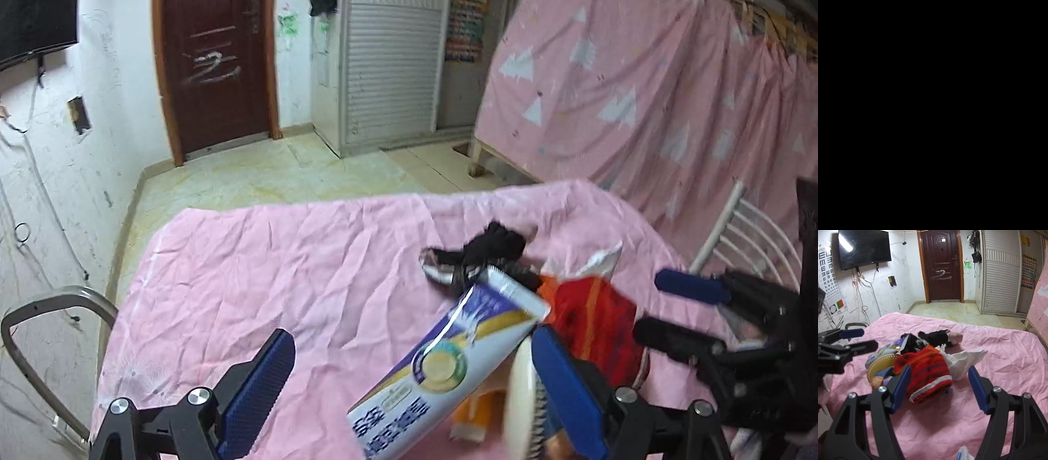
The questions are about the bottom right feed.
In this image, the depth of the white crumpled paper located at (964, 361) is roughly 16 cm.
The distance from the camera to the point at (926, 265) comes out to 197 cm.
The distance from the camera to the point at (922, 281) is 222 cm.
Between the point at (853, 373) and the point at (910, 249), the one lying at greater depth is the point at (910, 249).
In camera coordinates, the point at (938, 427) has a depth of 12 cm.
The 3D distance between the point at (853, 373) and the point at (938, 427) comes to 22 cm.
